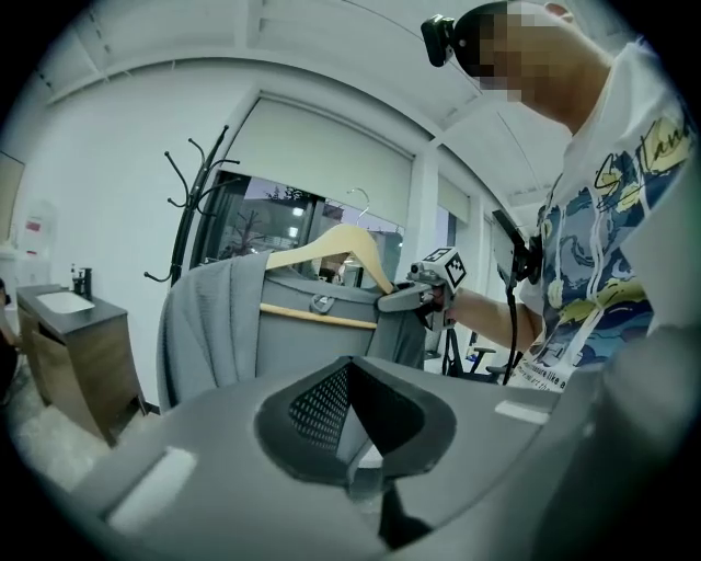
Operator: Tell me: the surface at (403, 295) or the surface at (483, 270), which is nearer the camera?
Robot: The surface at (403, 295).
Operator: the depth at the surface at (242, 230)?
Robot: 1.03 meters.
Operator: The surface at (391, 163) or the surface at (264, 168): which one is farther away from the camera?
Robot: The surface at (391, 163).
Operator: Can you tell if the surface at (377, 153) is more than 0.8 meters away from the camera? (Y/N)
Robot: Y.
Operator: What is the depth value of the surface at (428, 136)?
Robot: 1.23 meters.
